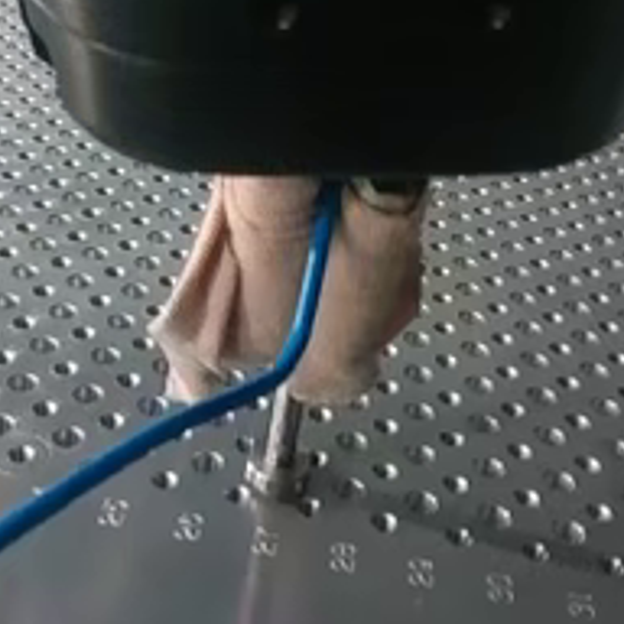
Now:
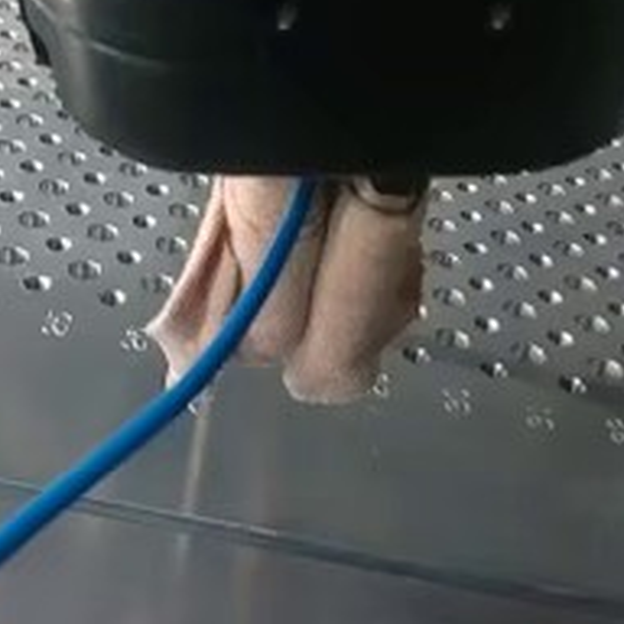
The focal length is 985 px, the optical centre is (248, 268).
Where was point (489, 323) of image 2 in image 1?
[528, 495]
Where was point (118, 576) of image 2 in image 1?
out of view
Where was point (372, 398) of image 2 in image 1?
[415, 588]
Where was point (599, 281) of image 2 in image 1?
out of view
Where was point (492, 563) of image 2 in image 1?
out of view
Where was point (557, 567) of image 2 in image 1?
out of view
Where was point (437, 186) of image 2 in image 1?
[472, 338]
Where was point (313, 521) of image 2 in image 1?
out of view
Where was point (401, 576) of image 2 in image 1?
out of view
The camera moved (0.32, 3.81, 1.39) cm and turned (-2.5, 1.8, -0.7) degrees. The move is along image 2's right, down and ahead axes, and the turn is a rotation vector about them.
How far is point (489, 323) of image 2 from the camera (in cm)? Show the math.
Same point in image 1: (528, 495)
Lens distortion: small
Without the rotation = (528, 495) rotated by (2.5, -1.8, 0.7) degrees = (490, 452)
Shift in y = 452 − 323 = 129 px
Pixels from centre = 452 − 268 = 184 px
Depth = (focal length × move down − pixels from centre × move ahead) ÷ shift = (985 × 3.81 − 184 × 1.39) ÷ 129 = (3752.85 − 255.76) ÷ 129 = 3497.09 ÷ 129 = 27.1 cm
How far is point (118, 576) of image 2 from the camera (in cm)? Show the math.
Same point in image 1: out of view, so can't triangulate
Depth ≈ 18.2 cm
